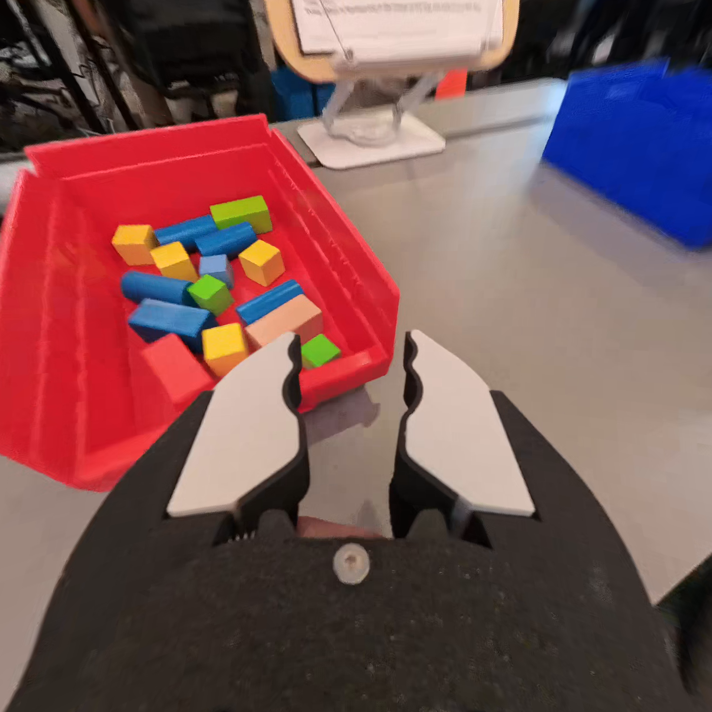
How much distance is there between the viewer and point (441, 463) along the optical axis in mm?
70

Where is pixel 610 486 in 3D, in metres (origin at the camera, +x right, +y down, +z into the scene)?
(0.188, 0.096, 0.221)

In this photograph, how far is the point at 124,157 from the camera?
287 millimetres

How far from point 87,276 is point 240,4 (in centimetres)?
168.4

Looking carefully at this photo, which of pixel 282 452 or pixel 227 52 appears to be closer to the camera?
pixel 282 452

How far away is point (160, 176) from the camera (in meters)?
0.309

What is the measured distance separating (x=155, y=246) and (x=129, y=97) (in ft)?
9.984

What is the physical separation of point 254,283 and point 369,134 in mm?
380

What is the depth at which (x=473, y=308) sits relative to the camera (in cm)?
31.3

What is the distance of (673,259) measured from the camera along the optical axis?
14.35 inches

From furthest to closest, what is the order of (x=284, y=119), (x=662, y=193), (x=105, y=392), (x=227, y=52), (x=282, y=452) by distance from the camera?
(x=284, y=119) → (x=227, y=52) → (x=662, y=193) → (x=105, y=392) → (x=282, y=452)

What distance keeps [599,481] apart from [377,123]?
62.3cm

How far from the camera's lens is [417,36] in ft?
1.198

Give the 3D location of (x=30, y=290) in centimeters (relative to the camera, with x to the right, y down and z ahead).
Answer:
(-21.0, -4.2, 19.3)

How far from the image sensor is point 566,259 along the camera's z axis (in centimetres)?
36.0

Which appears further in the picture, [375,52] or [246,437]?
[375,52]

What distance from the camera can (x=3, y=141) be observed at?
1.797 m
